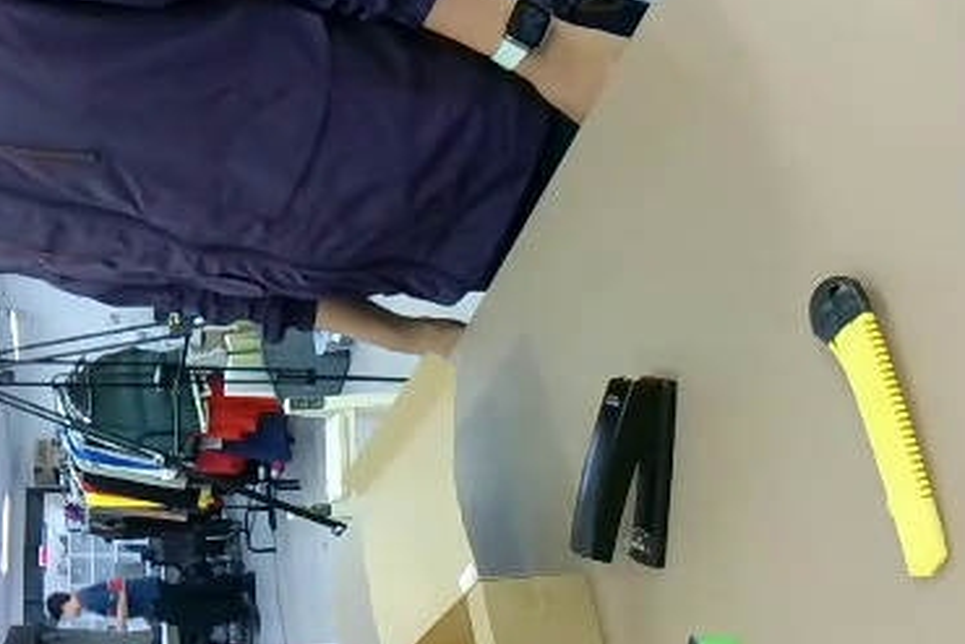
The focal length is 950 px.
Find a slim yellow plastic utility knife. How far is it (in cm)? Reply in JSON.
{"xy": [841, 308], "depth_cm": 41.2}
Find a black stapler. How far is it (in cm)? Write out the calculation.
Position in the image: (632, 447)
Endpoints: (584, 467), (670, 473)
Span in the image = sqrt((670 - 584)^2 + (473 - 467)^2) = 86 px
Actual span: about 5.4 cm
Distance from the camera = focal length * actual span / span in the image = 950 * 5.4 / 86 = 59.7 cm
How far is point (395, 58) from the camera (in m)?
0.740
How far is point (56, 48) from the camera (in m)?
0.653
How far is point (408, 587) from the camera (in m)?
0.782
